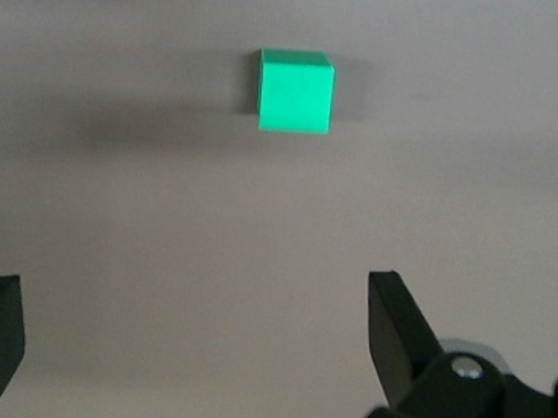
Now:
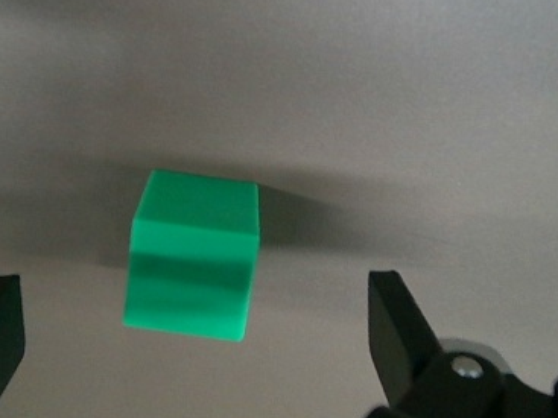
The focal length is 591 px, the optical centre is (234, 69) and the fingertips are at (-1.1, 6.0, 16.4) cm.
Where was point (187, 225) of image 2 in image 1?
[298, 65]
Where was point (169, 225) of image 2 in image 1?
[282, 65]
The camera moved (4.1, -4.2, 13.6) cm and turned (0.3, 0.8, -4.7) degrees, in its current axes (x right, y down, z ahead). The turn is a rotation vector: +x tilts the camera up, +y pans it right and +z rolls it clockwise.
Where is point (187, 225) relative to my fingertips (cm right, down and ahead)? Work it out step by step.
Match in image 1: (298, 65)
Lens distortion: small
Corrected for the turn = (298, 65) rotated by (-0.3, -0.8, 4.7) degrees = (290, 73)
Parallax in y = 73 − 225 = -152 px
Pixels from centre = 73 − 69 = 4 px
Depth = (focal length × move down − pixels from centre × move ahead) / parallax = (591 × (-4.2) − 4 × 13.6) / (-152) = (-2482.2 − 54.4) / (-152) = -2536.6 / (-152) = 16.7 cm
Right of the camera = (x − centre x) × depth / focal length = (187 − 234) × 16.7 / 591 = -1.3 cm
Down from the camera = (y − centre y) × depth / focal length = (225 − 69) × 16.7 / 591 = 4.4 cm
From the fingertips = (right, down, depth) − fingertips = (-1.3, 4.4, 16.7) − (-1.1, 6.0, 16.4) = (-0.2, -1.6, 0.3) cm
Between the fingers? maybe
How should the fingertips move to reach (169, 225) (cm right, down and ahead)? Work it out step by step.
Match in image 1: (282, 65)
Lens distortion: small
Corrected for the turn = (282, 65) rotated by (-0.3, -0.8, 4.7) degrees = (274, 72)
Parallax in y = 72 − 225 = -153 px
Pixels from centre = 72 − 69 = 3 px
Depth = (focal length × move down − pixels from centre × move ahead) / parallax = (591 × (-4.2) − 3 × 13.6) / (-153) = (-2482.2 − 40.8) / (-153) = -2523 / (-153) = 16.5 cm
Right of the camera = (x − centre x) × depth / focal length = (169 − 234) × 16.5 / 591 = -1.8 cm
Down from the camera = (y − centre y) × depth / focal length = (225 − 69) × 16.5 / 591 = 4.4 cm
From the fingertips = (right, down, depth) − fingertips = (-1.8, 4.4, 16.5) − (-1.1, 6.0, 16.4) = (-0.7, -1.6, 0.1) cm
Between the fingers? maybe
